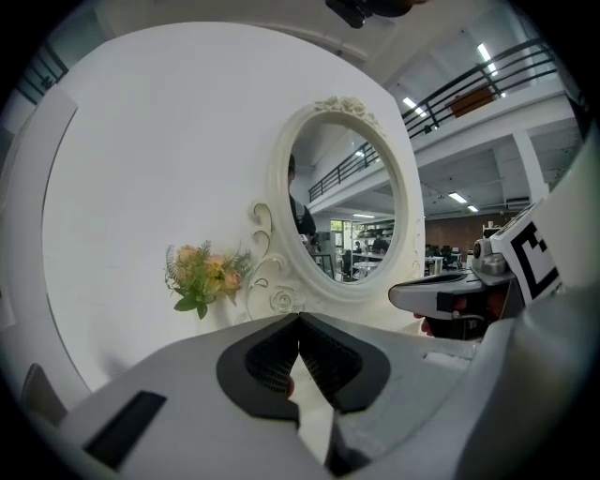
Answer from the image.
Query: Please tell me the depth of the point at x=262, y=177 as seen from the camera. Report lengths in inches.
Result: Its depth is about 12.2 in.
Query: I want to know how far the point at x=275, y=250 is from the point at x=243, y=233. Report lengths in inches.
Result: 3.2 in or so.
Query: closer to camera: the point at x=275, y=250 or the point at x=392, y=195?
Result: The point at x=275, y=250.
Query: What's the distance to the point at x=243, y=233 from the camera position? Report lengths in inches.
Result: Approximately 11.9 in.
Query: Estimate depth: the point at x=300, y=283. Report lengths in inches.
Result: Around 13.4 in.
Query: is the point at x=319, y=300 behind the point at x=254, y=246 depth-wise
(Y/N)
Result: Y
